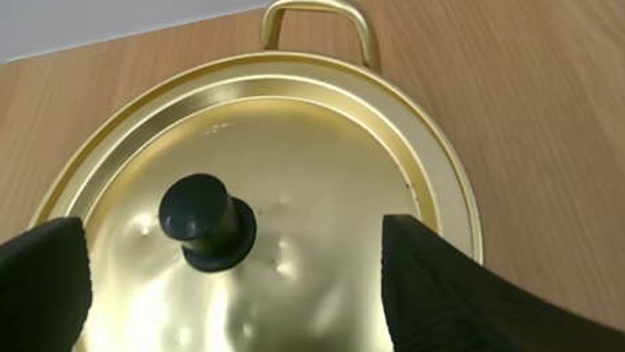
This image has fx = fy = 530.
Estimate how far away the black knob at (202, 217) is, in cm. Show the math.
Actual size ≈ 3.3 cm
Opposite edges: (171, 187), (243, 258)
Size in the image = √((243 − 171)² + (258 − 187)²) = 101 px
Distance from the camera = focal length × actual size ÷ size in the image = 530 × 3.3 ÷ 101 = 17.3 cm
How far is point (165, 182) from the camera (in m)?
0.21
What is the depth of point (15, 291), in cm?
9.0
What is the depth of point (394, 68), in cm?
30.3
